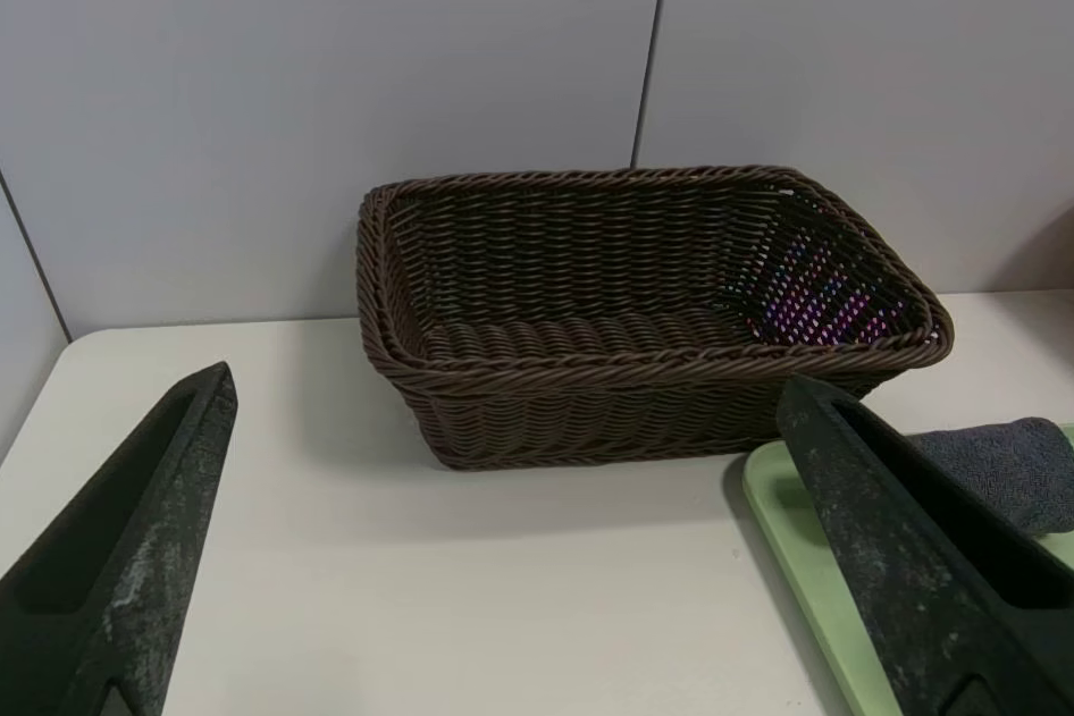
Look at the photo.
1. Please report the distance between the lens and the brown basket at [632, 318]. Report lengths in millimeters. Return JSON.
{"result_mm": 516}
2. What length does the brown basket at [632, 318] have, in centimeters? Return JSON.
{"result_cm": 29.5}
